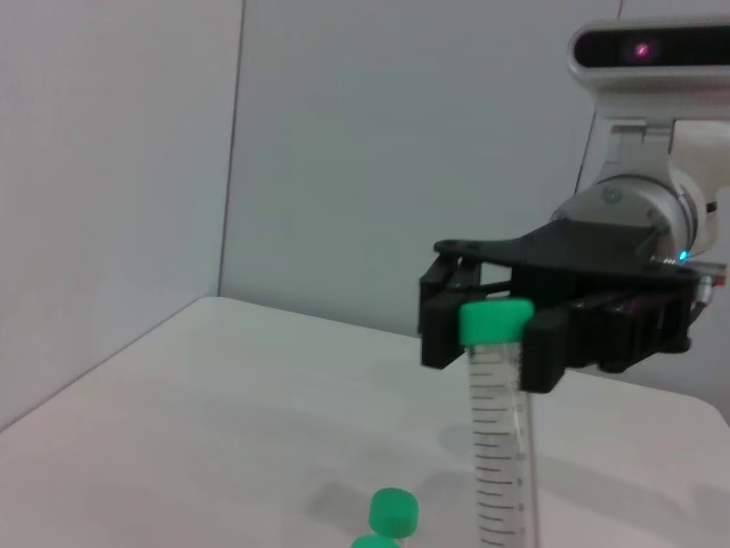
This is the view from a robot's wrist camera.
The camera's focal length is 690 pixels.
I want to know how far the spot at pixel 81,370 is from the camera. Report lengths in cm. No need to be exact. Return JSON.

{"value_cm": 59}

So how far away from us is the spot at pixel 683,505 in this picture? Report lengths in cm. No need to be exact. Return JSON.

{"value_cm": 55}

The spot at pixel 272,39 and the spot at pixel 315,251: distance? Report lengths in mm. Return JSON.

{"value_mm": 240}

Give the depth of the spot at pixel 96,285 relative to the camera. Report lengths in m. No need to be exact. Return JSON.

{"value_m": 0.58}

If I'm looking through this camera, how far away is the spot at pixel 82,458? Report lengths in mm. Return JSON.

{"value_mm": 478}

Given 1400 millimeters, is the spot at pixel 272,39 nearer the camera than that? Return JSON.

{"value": true}

